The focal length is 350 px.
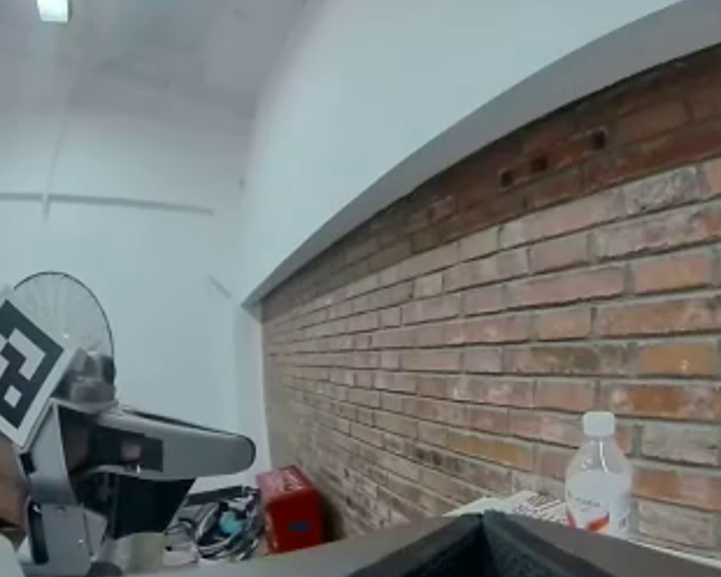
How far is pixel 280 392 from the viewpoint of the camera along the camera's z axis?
7.044ft

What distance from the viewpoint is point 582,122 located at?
48.5cm

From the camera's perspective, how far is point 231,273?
2787 mm

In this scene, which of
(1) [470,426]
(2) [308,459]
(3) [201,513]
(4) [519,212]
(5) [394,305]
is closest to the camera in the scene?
(4) [519,212]

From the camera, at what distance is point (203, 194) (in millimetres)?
2781

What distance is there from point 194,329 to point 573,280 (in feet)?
8.678

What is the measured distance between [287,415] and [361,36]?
71.62 inches

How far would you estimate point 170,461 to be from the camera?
0.633 feet

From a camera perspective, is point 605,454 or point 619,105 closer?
point 605,454

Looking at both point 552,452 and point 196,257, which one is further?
point 196,257

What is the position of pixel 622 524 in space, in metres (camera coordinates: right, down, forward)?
(0.237, 0.228, 0.225)

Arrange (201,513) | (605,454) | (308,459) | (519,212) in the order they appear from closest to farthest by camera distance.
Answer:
(605,454)
(519,212)
(308,459)
(201,513)

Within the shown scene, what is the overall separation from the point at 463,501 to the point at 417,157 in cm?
73.1

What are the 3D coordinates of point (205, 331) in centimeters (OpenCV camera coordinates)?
(-113.9, 28.9, 264.3)

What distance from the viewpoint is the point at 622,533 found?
0.223 m

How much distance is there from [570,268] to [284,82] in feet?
6.847

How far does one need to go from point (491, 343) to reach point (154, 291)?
2569 millimetres

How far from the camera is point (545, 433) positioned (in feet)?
1.601

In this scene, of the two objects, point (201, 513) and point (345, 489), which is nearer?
point (345, 489)

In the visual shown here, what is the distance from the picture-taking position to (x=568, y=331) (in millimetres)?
474

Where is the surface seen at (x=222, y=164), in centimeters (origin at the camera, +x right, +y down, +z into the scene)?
(-112.0, -98.1, 287.6)

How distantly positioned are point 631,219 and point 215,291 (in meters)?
2.736

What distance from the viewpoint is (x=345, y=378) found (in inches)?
49.17
